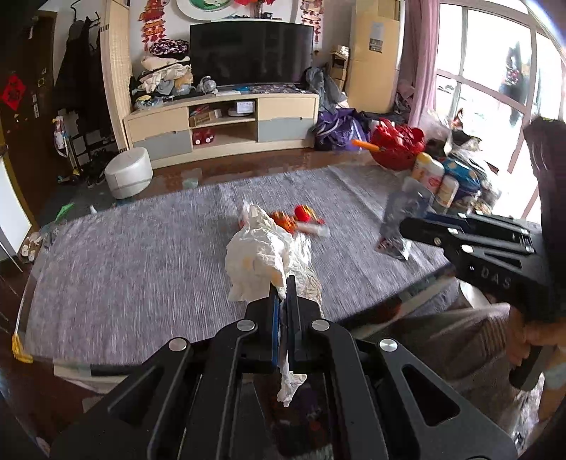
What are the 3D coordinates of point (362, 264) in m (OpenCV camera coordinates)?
(0.135, 0.062, 0.352)

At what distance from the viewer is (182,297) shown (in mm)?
288

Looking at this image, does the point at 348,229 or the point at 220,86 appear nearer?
the point at 348,229

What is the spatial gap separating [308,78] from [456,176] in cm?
165.5

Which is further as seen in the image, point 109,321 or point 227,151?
point 227,151

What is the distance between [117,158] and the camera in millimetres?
1073

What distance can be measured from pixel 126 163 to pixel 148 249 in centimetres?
104.4

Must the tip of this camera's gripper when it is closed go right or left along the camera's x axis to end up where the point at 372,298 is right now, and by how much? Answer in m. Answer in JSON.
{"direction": "right", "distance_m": 0.135}

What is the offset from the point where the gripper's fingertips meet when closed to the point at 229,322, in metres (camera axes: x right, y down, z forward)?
(-0.073, 0.092, 0.136)

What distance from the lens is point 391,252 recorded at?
0.583 ft

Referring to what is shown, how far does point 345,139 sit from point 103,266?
5.574ft

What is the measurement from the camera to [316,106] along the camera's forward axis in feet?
4.981

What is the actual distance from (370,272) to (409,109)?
1.994 metres

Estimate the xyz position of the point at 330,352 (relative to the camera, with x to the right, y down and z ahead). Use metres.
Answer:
(0.016, 0.041, 0.063)

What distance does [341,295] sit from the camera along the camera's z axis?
30.7 centimetres

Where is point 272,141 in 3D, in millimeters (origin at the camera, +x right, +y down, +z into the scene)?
(-85, -674, 1615)

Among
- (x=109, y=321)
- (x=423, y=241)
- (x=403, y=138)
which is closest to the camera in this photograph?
(x=423, y=241)

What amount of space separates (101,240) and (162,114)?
125.1 cm

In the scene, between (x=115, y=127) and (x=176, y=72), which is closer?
(x=115, y=127)

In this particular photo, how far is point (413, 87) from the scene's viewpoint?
4.784 feet

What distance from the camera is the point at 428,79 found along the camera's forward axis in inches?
47.79

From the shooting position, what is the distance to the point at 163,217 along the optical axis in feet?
1.380

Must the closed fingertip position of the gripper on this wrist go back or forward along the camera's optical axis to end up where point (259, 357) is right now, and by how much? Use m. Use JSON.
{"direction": "back", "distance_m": 0.064}

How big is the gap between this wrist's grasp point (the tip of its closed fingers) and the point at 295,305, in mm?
39

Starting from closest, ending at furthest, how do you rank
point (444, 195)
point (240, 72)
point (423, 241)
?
point (423, 241), point (444, 195), point (240, 72)

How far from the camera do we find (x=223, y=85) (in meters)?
1.500

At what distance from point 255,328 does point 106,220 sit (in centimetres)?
53.8
